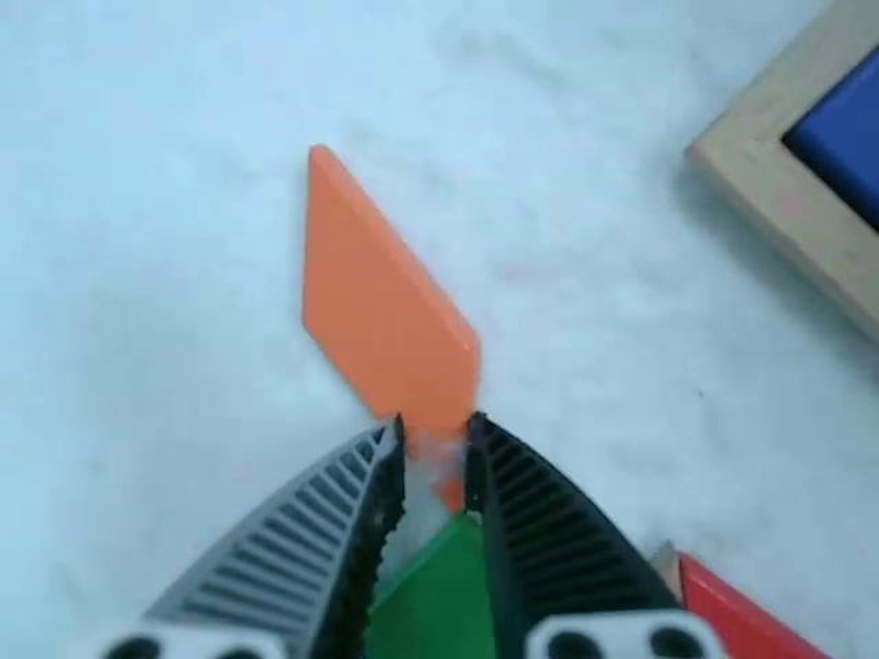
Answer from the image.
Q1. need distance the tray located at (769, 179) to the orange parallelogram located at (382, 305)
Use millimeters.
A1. 70 mm

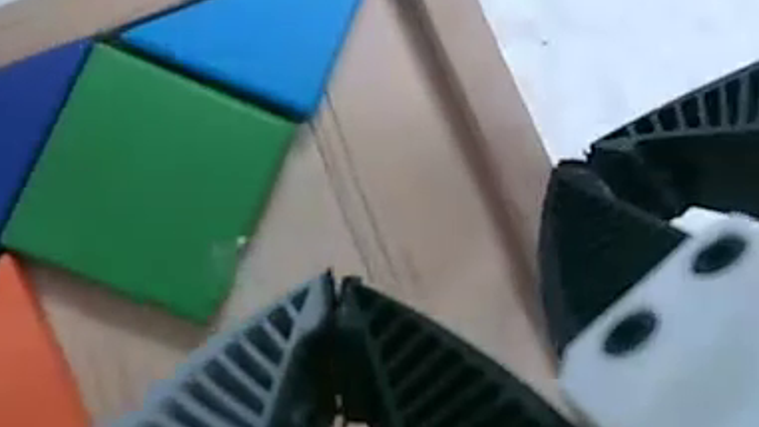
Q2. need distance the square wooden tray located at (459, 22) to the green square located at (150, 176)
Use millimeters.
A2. 63 mm

